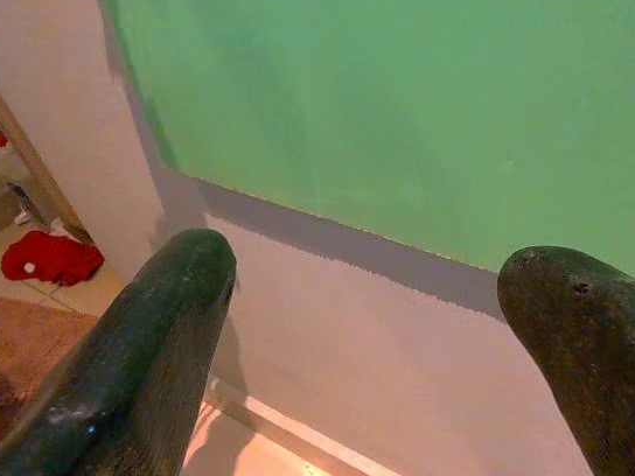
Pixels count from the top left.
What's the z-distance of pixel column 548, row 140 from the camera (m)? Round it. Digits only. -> 0.22
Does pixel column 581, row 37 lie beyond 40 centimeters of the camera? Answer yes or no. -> no
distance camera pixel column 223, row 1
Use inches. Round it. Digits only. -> 11
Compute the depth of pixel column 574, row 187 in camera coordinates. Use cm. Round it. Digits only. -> 22
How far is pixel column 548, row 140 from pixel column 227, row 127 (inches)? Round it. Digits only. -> 8
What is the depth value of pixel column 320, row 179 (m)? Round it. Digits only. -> 0.32
